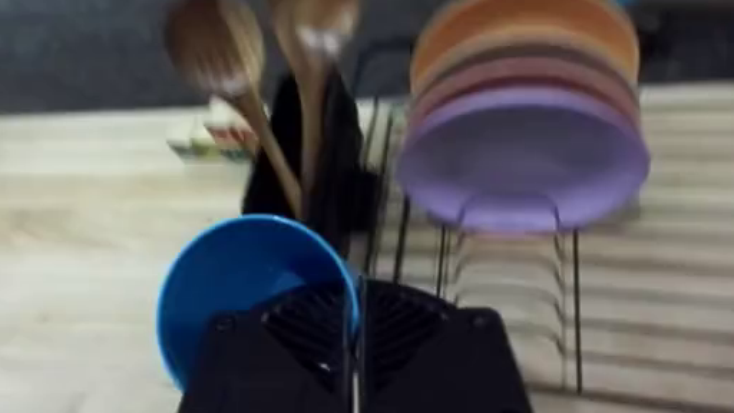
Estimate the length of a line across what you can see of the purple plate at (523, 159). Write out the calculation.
Actual span ≈ 17.1 cm
Opposite edges: (397, 160), (648, 160)
Apparent span = 648 − 397 = 251 px
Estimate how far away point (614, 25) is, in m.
0.366
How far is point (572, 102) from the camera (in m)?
0.315
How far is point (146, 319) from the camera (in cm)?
50.9
